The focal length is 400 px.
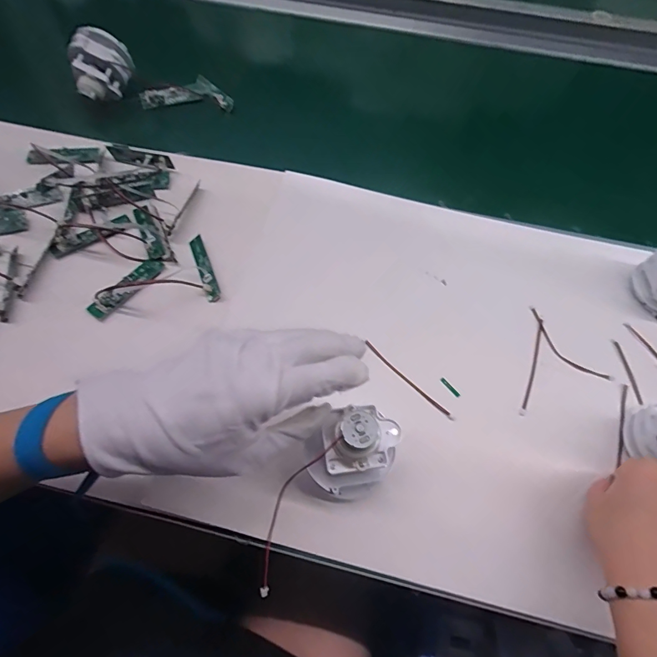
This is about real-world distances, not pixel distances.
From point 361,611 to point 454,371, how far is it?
31.2 centimetres

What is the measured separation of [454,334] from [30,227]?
46.4 centimetres

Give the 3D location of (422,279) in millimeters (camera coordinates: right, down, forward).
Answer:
(99, -51, 422)

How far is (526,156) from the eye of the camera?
54.63 inches

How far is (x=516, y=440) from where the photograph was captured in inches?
13.43

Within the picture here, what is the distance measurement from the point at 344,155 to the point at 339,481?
157.5 cm

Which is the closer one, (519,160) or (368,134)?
(519,160)

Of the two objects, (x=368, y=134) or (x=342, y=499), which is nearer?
(x=342, y=499)

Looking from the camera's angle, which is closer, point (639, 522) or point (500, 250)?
point (639, 522)

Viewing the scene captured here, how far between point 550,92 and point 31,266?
138.5cm

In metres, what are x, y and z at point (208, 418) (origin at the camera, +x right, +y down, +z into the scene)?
(-0.062, 0.047, 0.209)

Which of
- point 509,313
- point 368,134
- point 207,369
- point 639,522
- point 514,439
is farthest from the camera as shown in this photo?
point 368,134

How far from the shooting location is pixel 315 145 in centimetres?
156.5

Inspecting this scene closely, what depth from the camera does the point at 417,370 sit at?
0.372 m

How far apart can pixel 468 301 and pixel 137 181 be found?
1.289 feet

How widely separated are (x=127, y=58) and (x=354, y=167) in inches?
48.54

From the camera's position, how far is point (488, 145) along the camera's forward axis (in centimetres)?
145.7

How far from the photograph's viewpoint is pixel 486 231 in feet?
1.455

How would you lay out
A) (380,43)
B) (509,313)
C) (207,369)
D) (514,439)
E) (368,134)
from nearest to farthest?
(207,369), (514,439), (509,313), (380,43), (368,134)

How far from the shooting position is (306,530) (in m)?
0.321

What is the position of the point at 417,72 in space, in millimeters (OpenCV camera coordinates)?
(312, -896, 1408)

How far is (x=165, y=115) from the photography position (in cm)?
57.4

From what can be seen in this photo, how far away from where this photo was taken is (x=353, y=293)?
0.428 m
